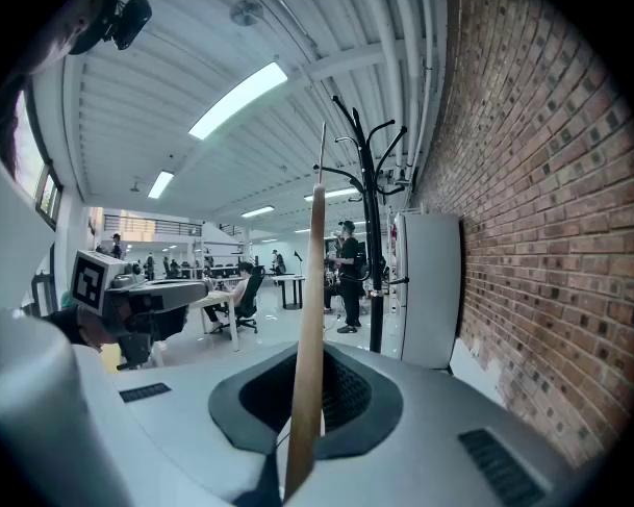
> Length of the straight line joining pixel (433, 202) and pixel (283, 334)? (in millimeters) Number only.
3069
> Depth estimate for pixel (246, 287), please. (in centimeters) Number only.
217.9
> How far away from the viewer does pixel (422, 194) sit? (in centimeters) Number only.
255.7
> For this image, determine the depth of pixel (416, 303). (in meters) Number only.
1.256
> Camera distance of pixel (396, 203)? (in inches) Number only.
161.5
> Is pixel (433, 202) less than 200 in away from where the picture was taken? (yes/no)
yes
